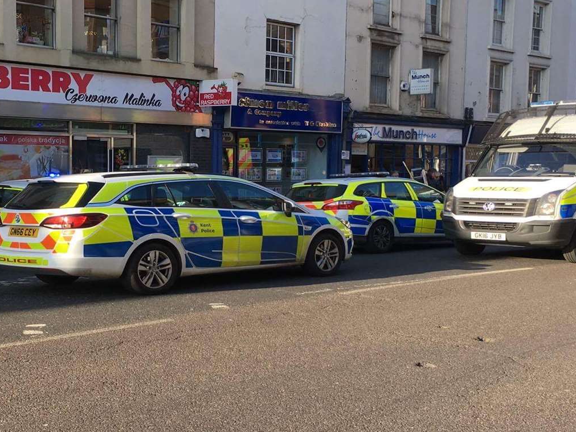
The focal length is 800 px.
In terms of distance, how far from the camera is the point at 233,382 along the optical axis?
5.63 metres

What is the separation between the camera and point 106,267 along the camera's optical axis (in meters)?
8.75

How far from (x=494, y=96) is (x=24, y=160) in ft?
59.3

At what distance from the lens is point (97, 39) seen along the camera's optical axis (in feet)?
57.7

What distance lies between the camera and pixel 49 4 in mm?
16578

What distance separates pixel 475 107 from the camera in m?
27.7

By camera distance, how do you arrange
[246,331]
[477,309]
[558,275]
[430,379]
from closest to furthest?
[430,379]
[246,331]
[477,309]
[558,275]

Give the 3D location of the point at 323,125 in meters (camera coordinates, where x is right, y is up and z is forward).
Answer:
(0.98, 2.56, 22.58)

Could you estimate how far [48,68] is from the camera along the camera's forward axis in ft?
53.4

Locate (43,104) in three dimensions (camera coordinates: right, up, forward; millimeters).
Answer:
(-5107, 2334, 16192)

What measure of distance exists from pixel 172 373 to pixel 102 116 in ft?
40.8

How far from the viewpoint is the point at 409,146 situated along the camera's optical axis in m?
26.0

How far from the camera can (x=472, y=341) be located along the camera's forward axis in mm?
7209

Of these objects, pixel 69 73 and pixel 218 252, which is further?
pixel 69 73

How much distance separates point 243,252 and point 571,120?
686cm

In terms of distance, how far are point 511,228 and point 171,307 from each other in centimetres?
645

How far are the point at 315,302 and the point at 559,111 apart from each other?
24.5 ft

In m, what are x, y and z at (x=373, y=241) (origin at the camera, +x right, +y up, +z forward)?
(1.56, -0.47, 15.02)

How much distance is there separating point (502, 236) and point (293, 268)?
3449mm

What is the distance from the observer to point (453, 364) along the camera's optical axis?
6.36 metres

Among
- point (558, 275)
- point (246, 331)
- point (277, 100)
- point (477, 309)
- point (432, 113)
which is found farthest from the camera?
point (432, 113)

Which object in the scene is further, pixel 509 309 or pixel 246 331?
pixel 509 309

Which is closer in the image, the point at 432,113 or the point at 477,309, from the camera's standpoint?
the point at 477,309
